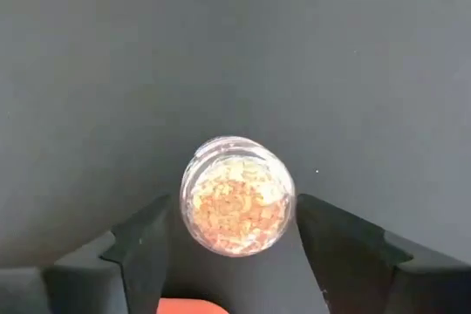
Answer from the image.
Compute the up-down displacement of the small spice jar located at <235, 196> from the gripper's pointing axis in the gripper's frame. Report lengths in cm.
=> 1.3 centimeters up.
